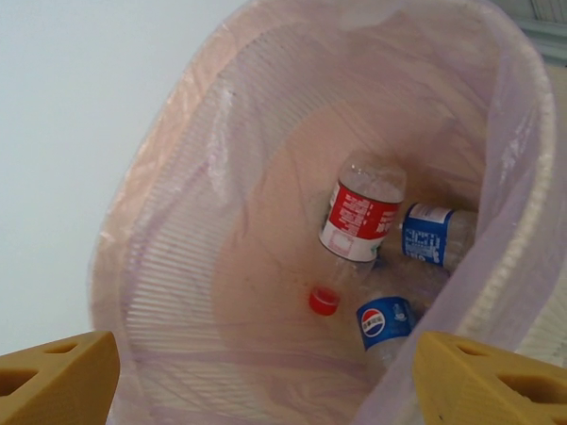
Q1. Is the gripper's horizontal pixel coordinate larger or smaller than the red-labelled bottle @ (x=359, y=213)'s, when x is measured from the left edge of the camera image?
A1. smaller

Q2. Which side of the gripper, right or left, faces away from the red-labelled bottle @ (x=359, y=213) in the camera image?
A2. left

